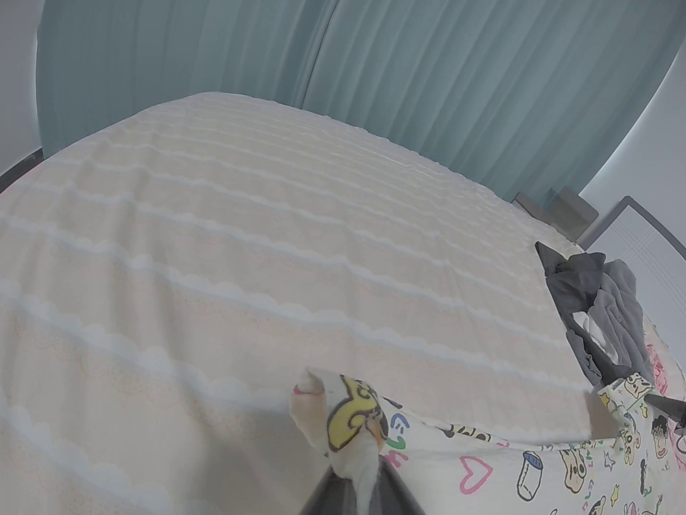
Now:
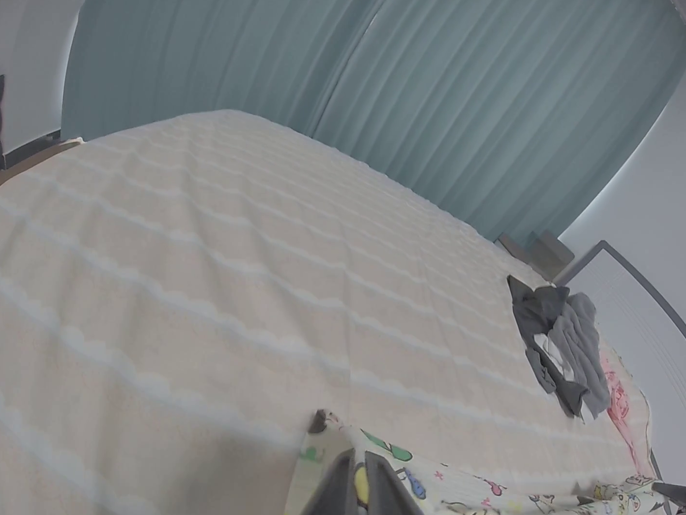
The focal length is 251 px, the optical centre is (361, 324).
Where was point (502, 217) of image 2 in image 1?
[518, 176]
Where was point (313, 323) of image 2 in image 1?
[306, 351]
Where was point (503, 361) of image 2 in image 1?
[545, 354]
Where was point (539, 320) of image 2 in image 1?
[577, 295]
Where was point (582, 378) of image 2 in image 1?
[626, 361]
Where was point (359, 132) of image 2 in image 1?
[352, 96]
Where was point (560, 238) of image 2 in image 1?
[581, 195]
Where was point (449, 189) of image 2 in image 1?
[459, 149]
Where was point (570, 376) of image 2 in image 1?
[614, 359]
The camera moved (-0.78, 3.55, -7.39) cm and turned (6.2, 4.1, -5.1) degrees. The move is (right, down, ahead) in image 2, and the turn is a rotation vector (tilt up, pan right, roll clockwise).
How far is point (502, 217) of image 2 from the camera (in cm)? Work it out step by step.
Match in image 1: (518, 176)
Lens distortion: too large to triangulate
Estimated depth ≈ 139.3 cm
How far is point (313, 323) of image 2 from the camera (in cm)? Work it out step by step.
Match in image 1: (306, 351)
Lens distortion: small
With the camera's turn undone = (306, 351) rotated by (-6.2, -4.1, 5.1) degrees = (282, 374)
Shift in y = 374 - 323 = 51 px
Pixels from centre = 374 - 324 = 50 px
Depth = (focal length × move down - pixels from centre × move ahead) / shift = (251 × 3.55 - 50 × (-7.39)) / 51 = (891.05 - (-369.5)) / 51 = 1260.55 / 51 = 24.7 cm
